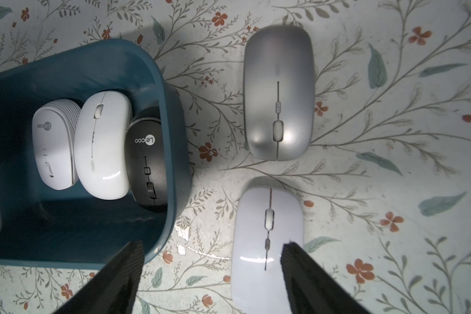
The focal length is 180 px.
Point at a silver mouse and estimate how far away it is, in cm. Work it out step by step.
Pixel: (279, 61)
Endpoints: (243, 93), (314, 93)
Span in pixels = 314 - 243 = 71 px
Actual span ≈ 5.5 cm
Depth = focal length × actual span / span in pixels = 180 × 5.5 / 71 = 13.9 cm
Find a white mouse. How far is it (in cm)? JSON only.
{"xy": [106, 113], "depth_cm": 18.4}
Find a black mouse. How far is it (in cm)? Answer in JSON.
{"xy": [144, 143], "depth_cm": 16.6}
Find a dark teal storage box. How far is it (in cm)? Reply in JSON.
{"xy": [68, 229], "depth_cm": 21.4}
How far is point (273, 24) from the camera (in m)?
0.172
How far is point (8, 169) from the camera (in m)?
0.216
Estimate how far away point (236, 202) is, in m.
0.181
